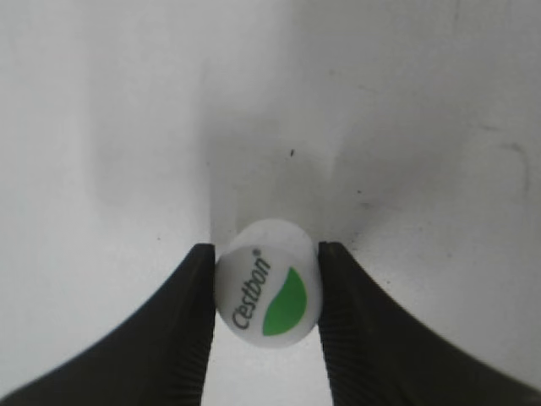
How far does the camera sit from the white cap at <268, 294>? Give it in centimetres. 11
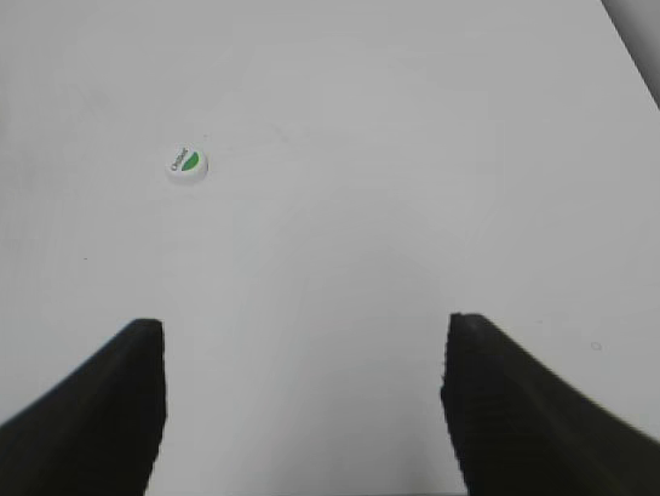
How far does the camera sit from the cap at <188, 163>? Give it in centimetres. 45
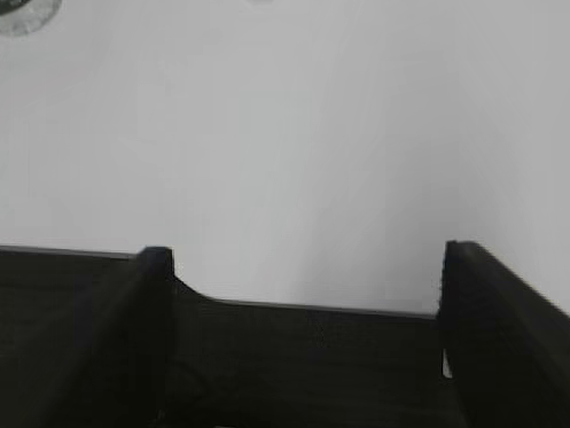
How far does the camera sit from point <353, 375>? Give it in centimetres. 103
